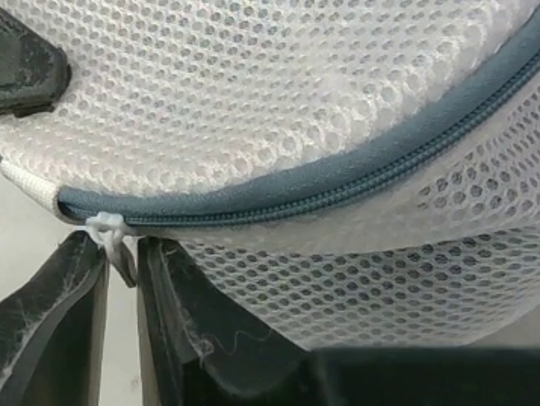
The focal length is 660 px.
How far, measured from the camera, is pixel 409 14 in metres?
0.137

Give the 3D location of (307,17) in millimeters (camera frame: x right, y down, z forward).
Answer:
(8, -42, 150)

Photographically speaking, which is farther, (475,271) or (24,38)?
(475,271)

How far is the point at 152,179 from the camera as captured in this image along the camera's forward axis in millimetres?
134

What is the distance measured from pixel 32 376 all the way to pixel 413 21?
0.102 meters

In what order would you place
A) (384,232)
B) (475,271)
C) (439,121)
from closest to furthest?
(439,121) → (384,232) → (475,271)

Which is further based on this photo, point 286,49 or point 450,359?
point 286,49

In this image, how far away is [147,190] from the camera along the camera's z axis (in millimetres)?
133

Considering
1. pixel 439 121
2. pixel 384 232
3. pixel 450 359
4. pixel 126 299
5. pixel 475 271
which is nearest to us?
pixel 450 359

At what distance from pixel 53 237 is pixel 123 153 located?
0.298 m

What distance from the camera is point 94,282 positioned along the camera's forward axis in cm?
11.1

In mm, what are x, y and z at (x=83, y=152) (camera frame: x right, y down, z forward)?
(-42, -11, 142)

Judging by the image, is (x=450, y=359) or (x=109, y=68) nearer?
(x=450, y=359)

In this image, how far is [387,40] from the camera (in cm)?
13.6

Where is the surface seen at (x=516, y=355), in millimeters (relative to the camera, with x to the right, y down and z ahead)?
(13, 8, 39)

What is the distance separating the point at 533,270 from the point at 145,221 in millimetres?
112

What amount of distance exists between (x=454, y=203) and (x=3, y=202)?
0.404 m

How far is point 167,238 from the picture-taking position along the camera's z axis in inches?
5.27

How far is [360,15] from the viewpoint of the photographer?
14.3cm

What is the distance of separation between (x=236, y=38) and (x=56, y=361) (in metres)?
0.096

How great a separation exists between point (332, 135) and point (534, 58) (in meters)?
0.037

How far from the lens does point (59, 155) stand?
14.3 centimetres

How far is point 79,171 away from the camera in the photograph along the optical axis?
0.139 m
